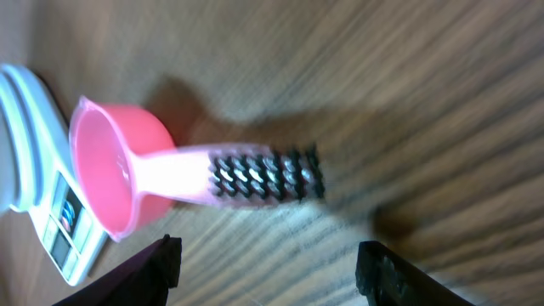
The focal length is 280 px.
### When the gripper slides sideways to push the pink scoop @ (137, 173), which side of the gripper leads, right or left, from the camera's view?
left

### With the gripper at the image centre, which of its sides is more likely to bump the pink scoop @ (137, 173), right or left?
left

